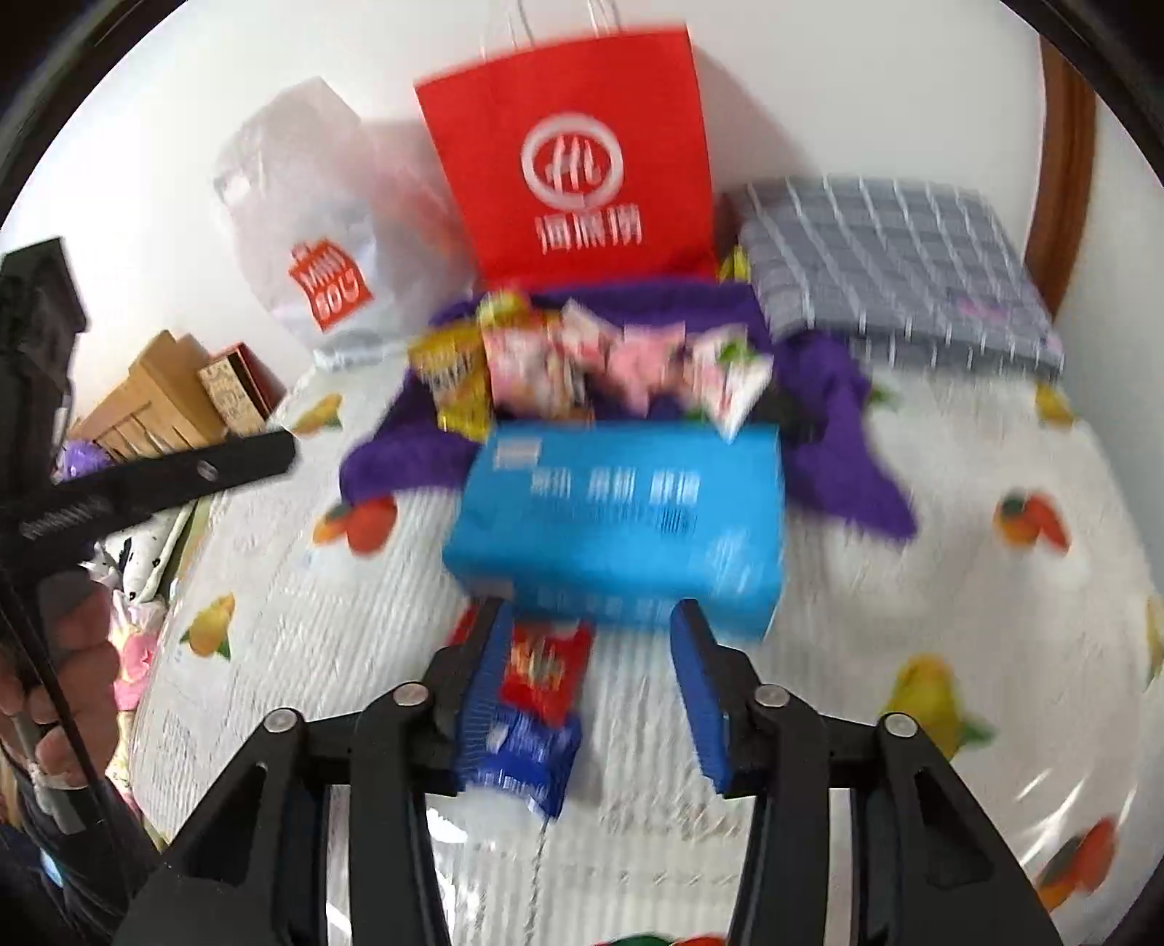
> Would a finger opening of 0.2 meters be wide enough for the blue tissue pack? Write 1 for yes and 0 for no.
1
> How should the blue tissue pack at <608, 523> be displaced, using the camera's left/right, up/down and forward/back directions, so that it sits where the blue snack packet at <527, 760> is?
0.035 meters to the left, 0.103 meters down and 0.022 meters back
